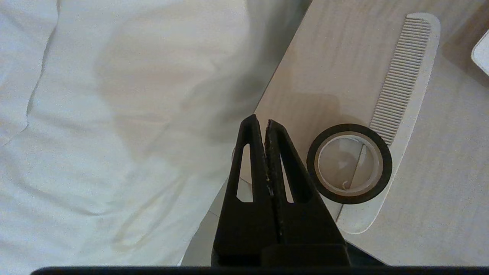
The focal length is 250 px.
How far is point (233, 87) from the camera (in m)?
0.225
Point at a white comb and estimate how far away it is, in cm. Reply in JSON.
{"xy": [399, 100], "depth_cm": 17.7}
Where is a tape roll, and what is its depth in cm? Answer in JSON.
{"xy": [353, 196], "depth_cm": 17.2}
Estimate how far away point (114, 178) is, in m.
0.172
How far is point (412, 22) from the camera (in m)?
0.179
